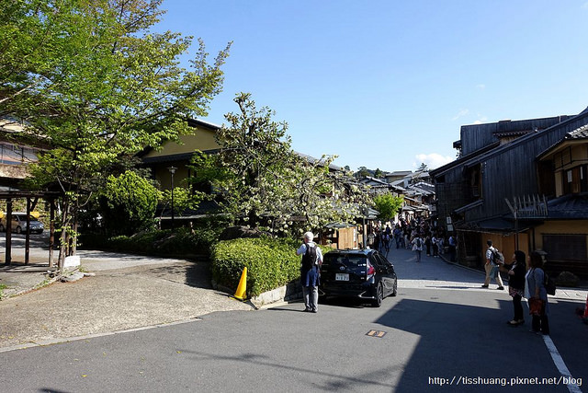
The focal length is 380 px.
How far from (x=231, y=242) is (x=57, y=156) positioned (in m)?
5.83

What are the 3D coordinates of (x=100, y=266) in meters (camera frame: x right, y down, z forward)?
(-7.18, 2.59, 13.98)

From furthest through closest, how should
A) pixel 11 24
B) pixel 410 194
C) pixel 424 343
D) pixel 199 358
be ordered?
pixel 410 194
pixel 11 24
pixel 424 343
pixel 199 358

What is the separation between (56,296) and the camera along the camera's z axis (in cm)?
838

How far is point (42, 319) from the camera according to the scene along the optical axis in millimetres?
6742

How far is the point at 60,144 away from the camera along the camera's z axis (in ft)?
35.0

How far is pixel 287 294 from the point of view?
436 inches

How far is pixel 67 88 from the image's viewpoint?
31.7ft

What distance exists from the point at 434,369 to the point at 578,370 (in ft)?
7.23

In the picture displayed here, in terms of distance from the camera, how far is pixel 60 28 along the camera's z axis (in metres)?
8.89

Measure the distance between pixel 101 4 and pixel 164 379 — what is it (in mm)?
14394

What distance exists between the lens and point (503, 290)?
14.3 metres

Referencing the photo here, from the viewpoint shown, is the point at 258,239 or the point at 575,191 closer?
the point at 258,239

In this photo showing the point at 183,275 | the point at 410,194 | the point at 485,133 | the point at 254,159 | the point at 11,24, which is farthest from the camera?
the point at 410,194

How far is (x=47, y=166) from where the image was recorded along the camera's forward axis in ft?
35.2

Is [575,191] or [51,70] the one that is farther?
[575,191]

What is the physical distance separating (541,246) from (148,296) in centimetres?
1705

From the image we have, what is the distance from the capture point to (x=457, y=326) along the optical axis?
820cm

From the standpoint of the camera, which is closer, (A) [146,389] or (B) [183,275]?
(A) [146,389]

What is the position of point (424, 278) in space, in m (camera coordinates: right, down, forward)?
(6.12, 3.85, 17.72)

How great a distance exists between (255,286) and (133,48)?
43.9ft

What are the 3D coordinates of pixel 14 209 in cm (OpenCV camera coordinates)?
(-2405, 111, 3238)

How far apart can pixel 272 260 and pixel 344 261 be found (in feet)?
6.61
